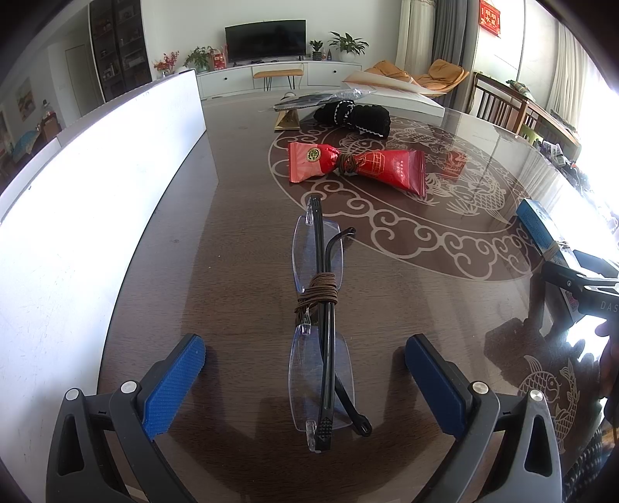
How far back from the lens is the spot at pixel x=139, y=412?
Answer: 5.2 cm
How far back from the lens is the spot at pixel x=212, y=276?
Answer: 14.0 cm
How far back from the lens is the spot at pixel x=436, y=122?
Answer: 34.2 cm
